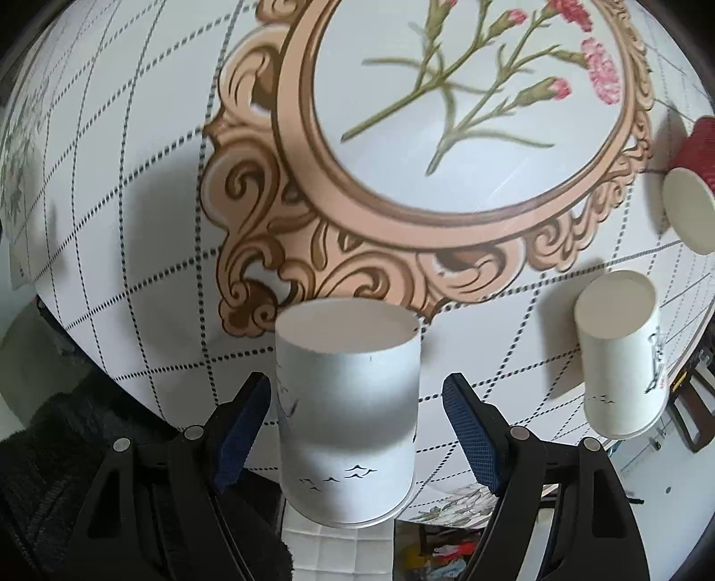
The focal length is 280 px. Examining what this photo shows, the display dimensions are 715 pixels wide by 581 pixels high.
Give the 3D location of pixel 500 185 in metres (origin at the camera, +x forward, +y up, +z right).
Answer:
(0.084, 0.043, 0.053)

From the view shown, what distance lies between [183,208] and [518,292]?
141 mm

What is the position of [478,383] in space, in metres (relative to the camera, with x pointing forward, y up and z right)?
(0.123, -0.039, 0.062)

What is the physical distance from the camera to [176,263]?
99mm

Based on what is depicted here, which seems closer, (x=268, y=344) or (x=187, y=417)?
(x=268, y=344)

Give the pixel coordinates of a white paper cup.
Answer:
(348, 410)

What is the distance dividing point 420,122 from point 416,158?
13mm

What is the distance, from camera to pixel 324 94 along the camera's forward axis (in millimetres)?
72

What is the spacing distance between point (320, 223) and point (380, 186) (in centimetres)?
2.5

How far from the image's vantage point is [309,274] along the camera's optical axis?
10.1cm

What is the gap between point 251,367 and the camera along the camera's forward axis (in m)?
0.121

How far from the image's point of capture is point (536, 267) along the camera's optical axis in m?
0.097

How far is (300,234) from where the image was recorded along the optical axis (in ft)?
0.311

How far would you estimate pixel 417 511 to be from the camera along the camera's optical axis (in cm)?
19.3

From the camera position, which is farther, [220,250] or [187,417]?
[187,417]

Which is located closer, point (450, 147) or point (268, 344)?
point (450, 147)

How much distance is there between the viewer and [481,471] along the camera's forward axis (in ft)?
0.212

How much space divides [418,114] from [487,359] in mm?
107
